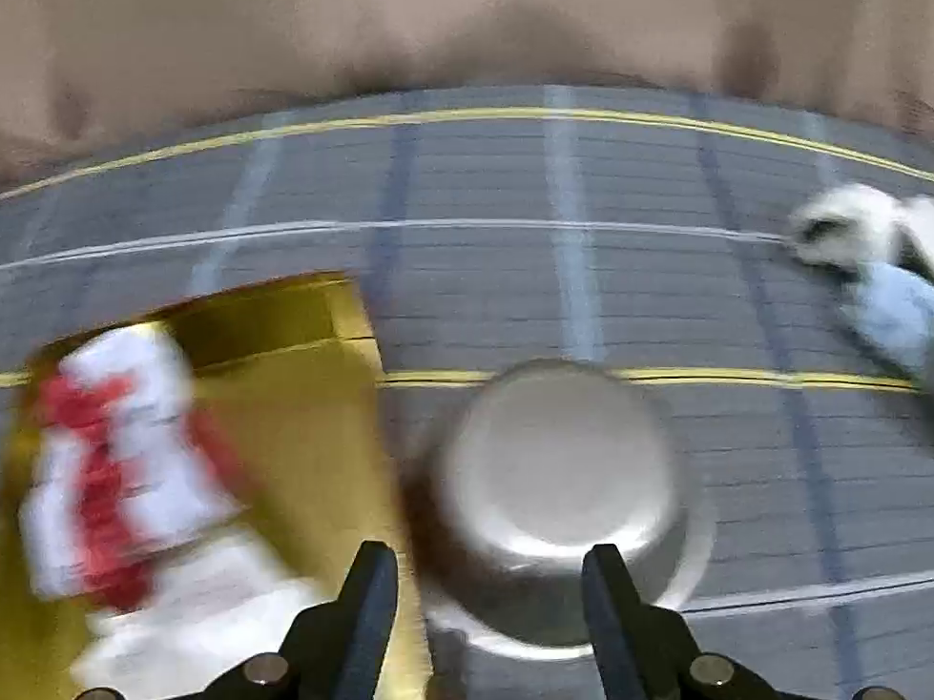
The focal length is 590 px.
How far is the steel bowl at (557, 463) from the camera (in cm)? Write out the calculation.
Actual span: about 9.8 cm
Edge pixels: (431, 568), (674, 447)
Apparent span = sqrt((674 - 431)^2 + (568 - 447)^2) = 271 px
Distance = focal length * actual span / apparent span = 590 * 9.8 / 271 = 21.3 cm
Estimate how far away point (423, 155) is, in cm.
36.2
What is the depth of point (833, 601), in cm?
20.3
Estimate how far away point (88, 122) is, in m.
0.39
